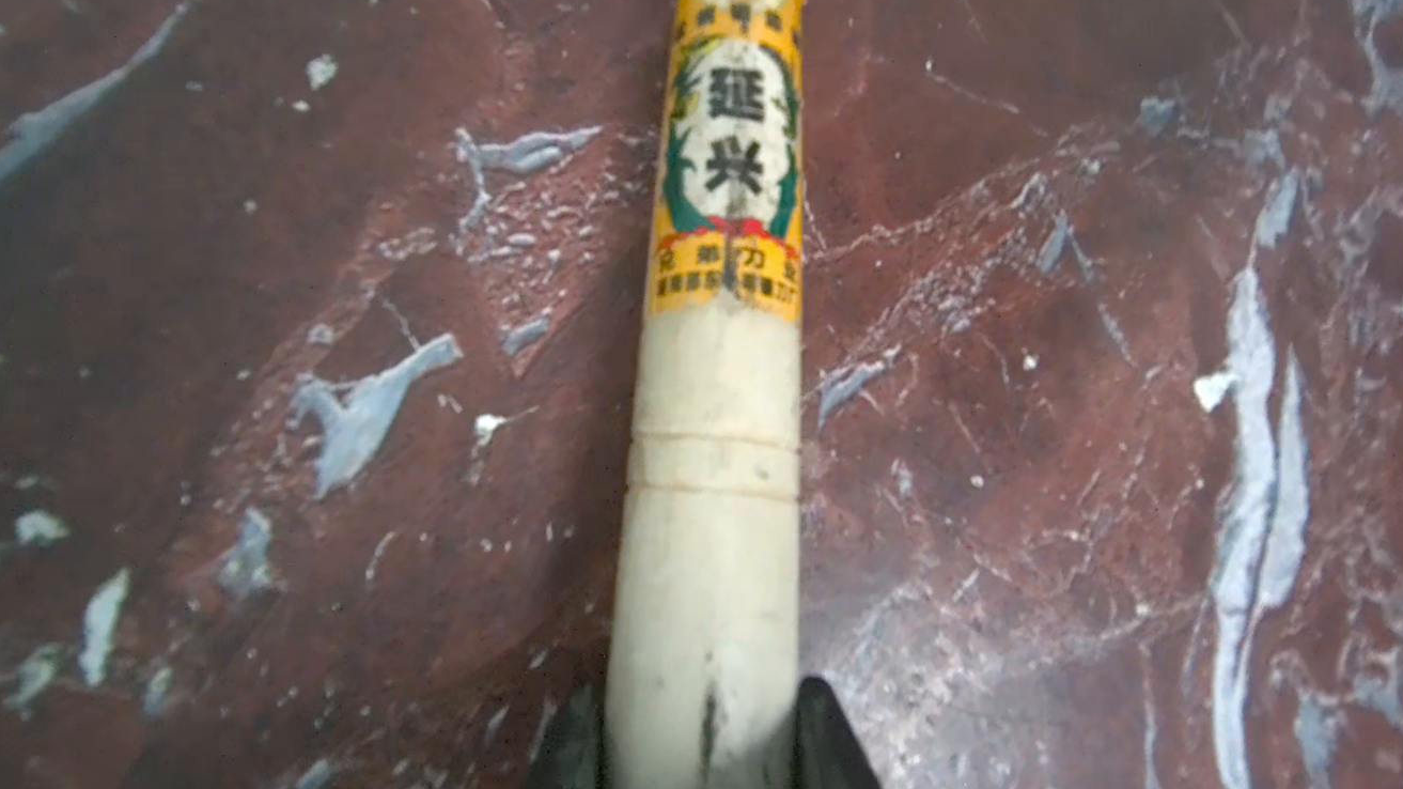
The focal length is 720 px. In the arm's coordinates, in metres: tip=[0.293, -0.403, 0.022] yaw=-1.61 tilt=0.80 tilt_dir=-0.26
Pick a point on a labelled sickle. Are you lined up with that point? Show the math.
Labelled sickle: at (705, 508)
Going straight down, the gripper lands at: (696, 707)
Gap right in the picture ≈ -0.002 m
Gap up in the picture ≈ 0.023 m
Picture right, in the arm's axes = (cos(yaw), sin(yaw)) = (cos(-1.61), sin(-1.61)) = (-0.039, -0.999)
Picture up, in the arm's axes = (-sin(yaw), cos(yaw)) = (0.999, -0.039)
Move = gap right * picture right + gap up * picture up = -0.002 * (-0.039, -0.999) + 0.023 * (0.999, -0.039) = (0.023, 0.001) m
New position = tip + move = (0.293, -0.403) + (0.023, 0.001) = (0.316, -0.402) m
Distance to move = sqrt(0.023^2 + 0.001^2) = 0.023 m
Lined up (within 0.02 m)? 0.023 >= 0.02, so no
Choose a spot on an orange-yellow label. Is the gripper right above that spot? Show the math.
Orange-yellow label: at (727, 128)
Going straight down, the gripper lands at: (696, 707)
Gap right in the picture ≈ 0.002 m
Gap up in the picture ≈ 0.073 m
Picture right, in the arm's axes = (cos(yaw), sin(yaw)) = (cos(-1.61), sin(-1.61)) = (-0.039, -0.999)
Picture up, in the arm's axes = (-sin(yaw), cos(yaw)) = (0.999, -0.039)
Move = gap right * picture right + gap up * picture up = 0.002 * (-0.039, -0.999) + 0.073 * (0.999, -0.039) = (0.073, -0.005) m
New position = tip + move = (0.293, -0.403) + (0.073, -0.005) = (0.366, -0.408) m
Distance to move = sqrt(0.073^2 + (-0.005)^2) = 0.073 m
Lined up (within 0.02 m)? 0.073 >= 0.02, so no
